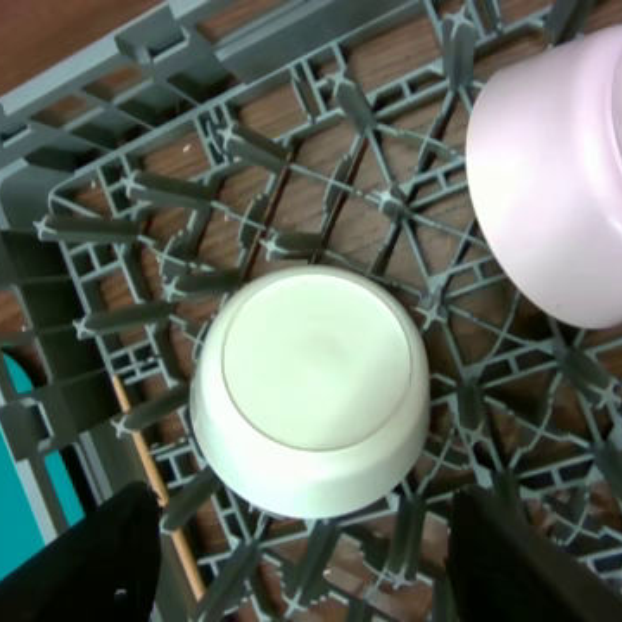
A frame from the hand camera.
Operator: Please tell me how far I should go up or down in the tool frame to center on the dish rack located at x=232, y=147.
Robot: Up by 33 millimetres
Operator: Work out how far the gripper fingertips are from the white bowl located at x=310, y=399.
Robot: About 135 millimetres
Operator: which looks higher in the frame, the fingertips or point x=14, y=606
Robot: The fingertips
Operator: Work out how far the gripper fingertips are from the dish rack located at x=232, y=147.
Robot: About 189 millimetres
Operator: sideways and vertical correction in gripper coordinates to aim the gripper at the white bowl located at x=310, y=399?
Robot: Right by 2 millimetres, down by 59 millimetres
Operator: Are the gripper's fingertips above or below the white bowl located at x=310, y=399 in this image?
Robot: Below
